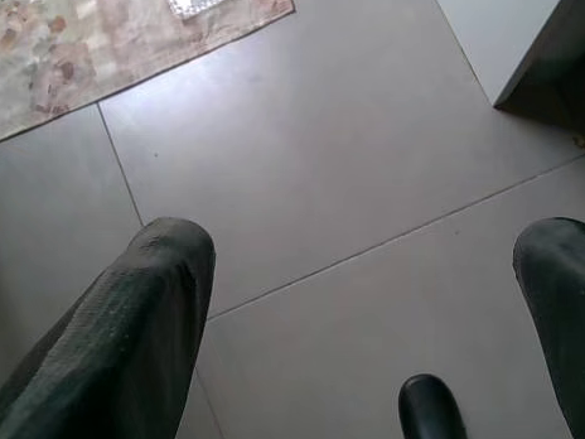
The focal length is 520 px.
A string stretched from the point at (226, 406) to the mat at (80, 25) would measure 59 cm.
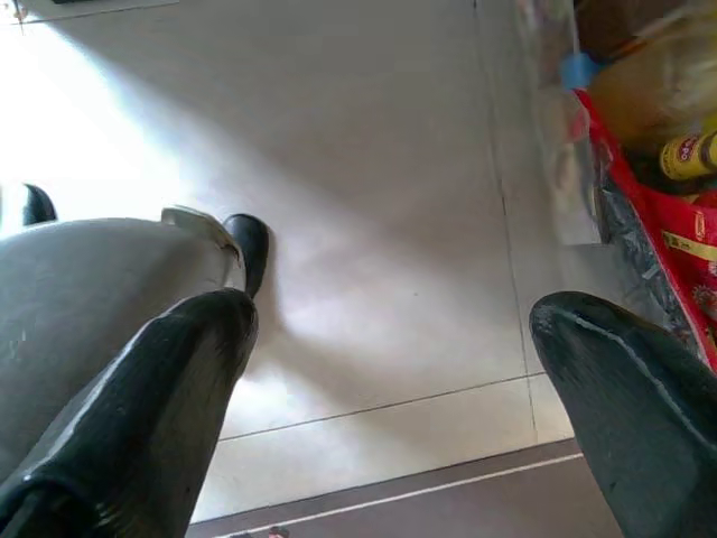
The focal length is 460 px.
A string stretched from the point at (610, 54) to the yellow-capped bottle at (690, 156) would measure 11 cm.
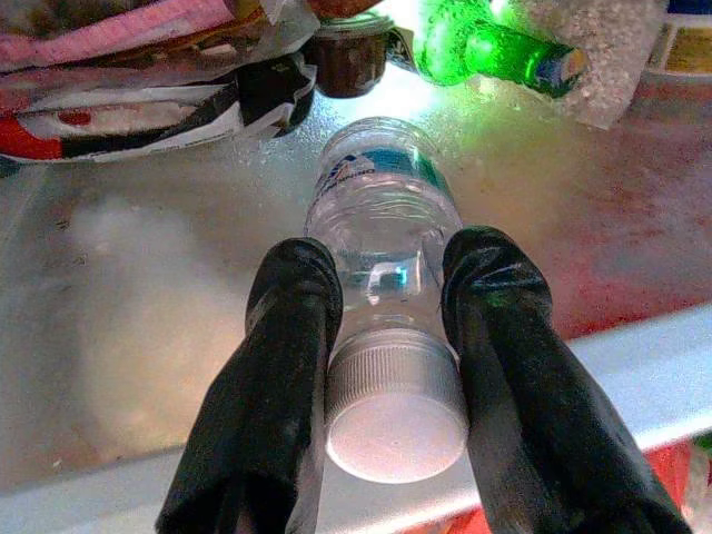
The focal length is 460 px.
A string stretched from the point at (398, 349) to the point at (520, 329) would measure 2 cm.
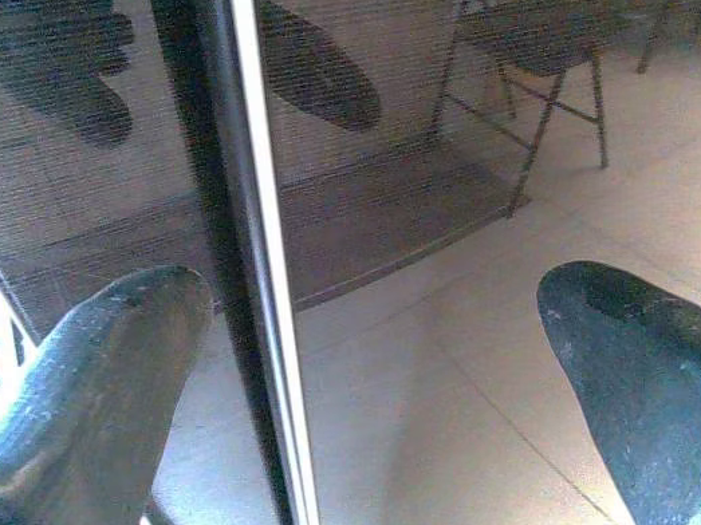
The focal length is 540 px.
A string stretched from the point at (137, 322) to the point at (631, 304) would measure 7 cm.
